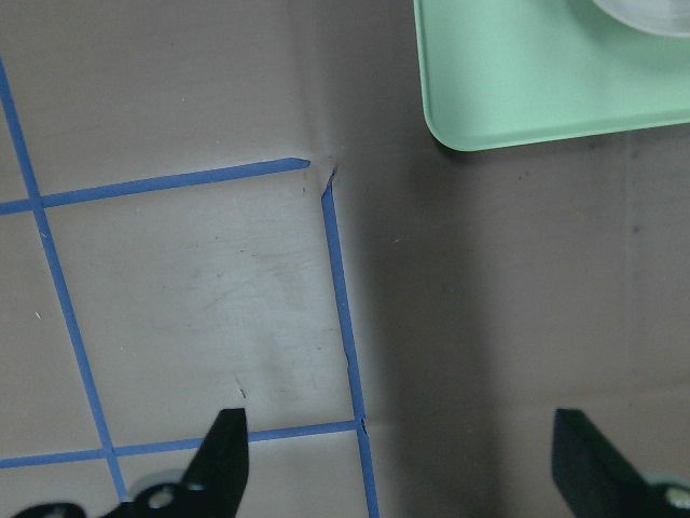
Question: What's the distance from my viewpoint to the point at (638, 131), in millimetres?
Answer: 395 millimeters

Question: What's the distance to the point at (235, 52) from the camera position, in millimetres?
Answer: 390 millimeters

Question: which is nearer, the point at (410, 114) or the point at (194, 501)
Answer: the point at (194, 501)

